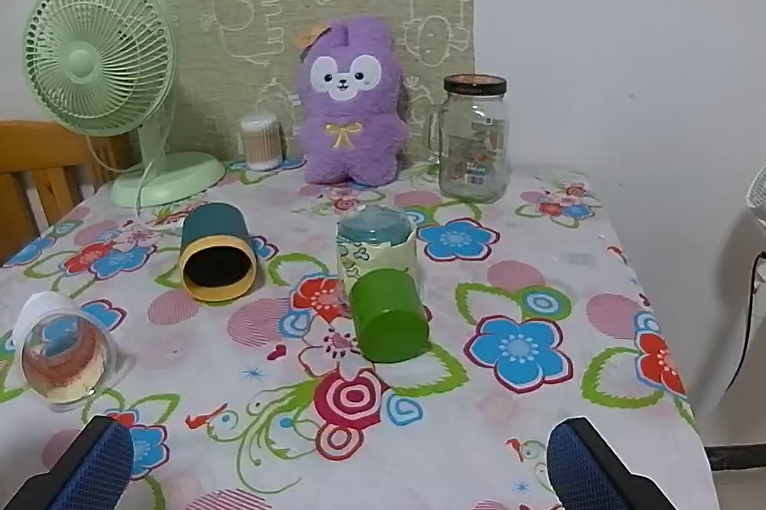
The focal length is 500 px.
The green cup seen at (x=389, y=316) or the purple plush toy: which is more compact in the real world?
The green cup.
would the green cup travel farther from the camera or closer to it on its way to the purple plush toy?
Farther.
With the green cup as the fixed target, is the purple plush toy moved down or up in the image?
Down.
